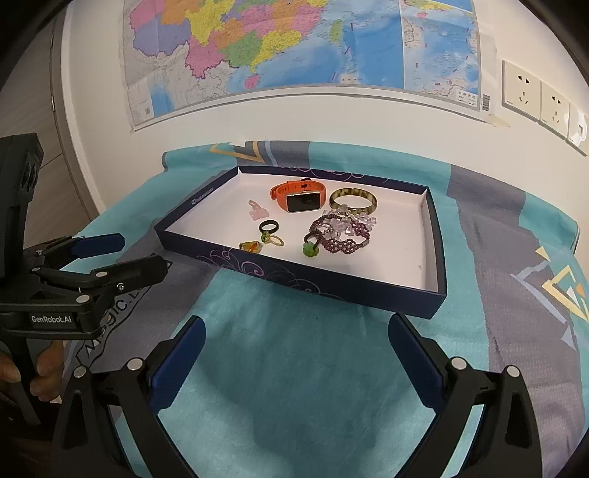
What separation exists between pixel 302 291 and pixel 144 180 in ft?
2.655

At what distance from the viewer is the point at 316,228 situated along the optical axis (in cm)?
23.7

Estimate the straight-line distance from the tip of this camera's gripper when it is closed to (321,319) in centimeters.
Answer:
4.3

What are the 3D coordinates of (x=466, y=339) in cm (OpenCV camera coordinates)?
(13.5, 6.7, 13.1)

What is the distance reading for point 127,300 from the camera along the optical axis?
187 mm

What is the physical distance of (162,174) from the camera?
19.19 inches

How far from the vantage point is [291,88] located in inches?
12.84

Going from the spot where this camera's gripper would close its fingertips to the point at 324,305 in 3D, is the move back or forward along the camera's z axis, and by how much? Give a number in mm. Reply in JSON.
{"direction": "forward", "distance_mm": 46}

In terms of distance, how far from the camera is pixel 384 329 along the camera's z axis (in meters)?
0.153

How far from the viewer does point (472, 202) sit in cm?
29.5

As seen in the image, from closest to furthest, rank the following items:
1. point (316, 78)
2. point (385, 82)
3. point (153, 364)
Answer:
point (153, 364), point (385, 82), point (316, 78)

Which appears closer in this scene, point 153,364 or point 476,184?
point 153,364

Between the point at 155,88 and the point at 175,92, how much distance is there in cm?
9.8

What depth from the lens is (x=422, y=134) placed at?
0.292 meters

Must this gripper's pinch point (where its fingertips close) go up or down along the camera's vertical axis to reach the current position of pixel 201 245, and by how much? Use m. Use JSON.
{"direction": "up", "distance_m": 0.046}

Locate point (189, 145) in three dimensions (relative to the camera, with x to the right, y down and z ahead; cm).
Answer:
(-28.0, -28.6, 49.6)

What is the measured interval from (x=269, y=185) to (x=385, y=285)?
25.5 cm

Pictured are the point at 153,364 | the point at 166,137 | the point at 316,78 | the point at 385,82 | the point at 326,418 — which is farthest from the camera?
the point at 166,137

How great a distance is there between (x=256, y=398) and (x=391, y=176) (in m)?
0.367

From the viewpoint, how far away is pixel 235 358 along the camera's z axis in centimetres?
14.5

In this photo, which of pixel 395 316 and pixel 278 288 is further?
pixel 278 288

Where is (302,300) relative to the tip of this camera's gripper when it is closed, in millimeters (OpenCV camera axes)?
(4, 0, 51)

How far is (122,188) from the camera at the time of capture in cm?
77.9

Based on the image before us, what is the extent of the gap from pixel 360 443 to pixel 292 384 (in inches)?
2.37

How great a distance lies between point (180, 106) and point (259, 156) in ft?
0.915

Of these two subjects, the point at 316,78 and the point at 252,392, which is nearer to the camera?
the point at 252,392

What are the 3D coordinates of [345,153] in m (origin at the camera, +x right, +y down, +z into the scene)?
(0.086, -0.175, 0.358)
